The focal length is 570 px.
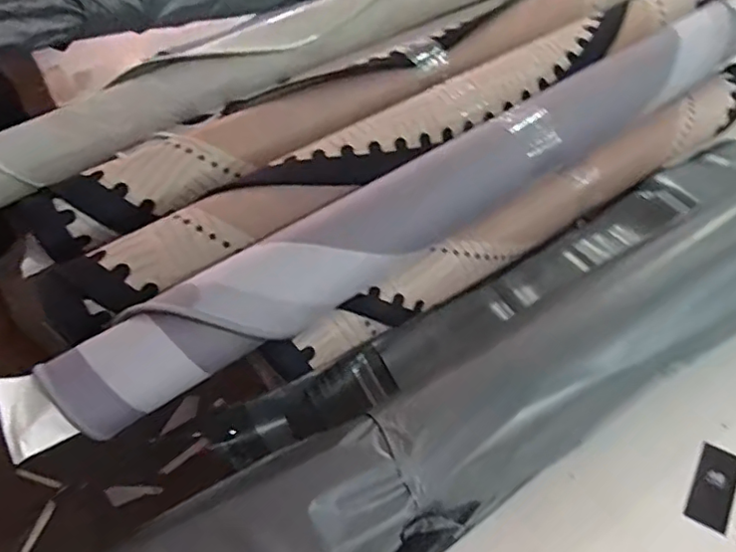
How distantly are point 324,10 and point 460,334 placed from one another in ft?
2.226

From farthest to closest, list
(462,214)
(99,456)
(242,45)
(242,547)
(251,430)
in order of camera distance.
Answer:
(99,456) > (242,45) > (462,214) > (251,430) > (242,547)

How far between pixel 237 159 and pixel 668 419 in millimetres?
636

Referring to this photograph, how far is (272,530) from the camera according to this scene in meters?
0.463

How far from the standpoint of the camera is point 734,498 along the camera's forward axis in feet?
1.785

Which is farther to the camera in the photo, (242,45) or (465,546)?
(242,45)

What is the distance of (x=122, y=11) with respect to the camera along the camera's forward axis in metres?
1.246

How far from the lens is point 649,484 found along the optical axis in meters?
0.552

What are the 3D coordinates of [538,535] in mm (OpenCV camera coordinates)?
(165, 252, 538)

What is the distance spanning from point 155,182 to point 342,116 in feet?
0.959

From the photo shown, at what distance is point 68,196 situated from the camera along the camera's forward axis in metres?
0.751

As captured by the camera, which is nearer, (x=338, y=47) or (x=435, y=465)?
(x=435, y=465)

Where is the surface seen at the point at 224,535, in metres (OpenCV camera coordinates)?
(-0.115, 0.210, 0.464)

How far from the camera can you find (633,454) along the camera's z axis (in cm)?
57.2

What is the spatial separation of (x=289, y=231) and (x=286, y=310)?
3.63 inches

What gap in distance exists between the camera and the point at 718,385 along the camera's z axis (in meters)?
0.615

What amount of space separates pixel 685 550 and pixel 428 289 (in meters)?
0.373

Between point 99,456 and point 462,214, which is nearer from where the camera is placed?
point 462,214

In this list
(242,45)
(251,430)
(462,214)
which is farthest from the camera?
(242,45)

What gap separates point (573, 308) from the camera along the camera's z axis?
585 millimetres

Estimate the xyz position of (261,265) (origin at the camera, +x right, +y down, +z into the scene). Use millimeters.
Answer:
(-106, -11, 581)

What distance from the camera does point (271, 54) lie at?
0.987 metres

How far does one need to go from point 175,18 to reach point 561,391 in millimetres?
1233
